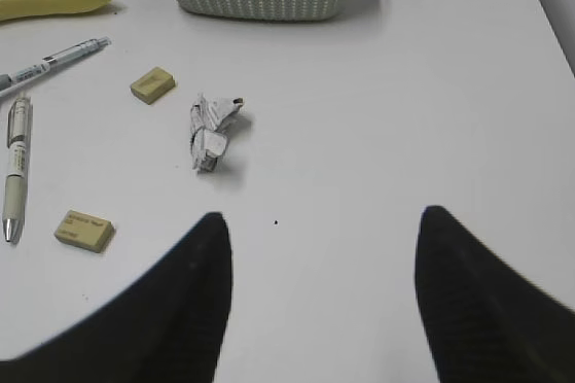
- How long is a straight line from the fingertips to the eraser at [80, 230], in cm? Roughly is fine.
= 29
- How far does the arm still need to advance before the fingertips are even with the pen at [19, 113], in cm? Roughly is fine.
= 30
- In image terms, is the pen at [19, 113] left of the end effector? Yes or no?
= Yes.
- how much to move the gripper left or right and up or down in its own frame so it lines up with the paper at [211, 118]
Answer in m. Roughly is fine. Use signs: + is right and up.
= (-0.09, -0.08)
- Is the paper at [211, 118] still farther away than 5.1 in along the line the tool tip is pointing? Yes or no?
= Yes.
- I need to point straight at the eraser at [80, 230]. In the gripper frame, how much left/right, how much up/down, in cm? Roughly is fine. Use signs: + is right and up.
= (-17, -13)
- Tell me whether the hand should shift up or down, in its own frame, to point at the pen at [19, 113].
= down
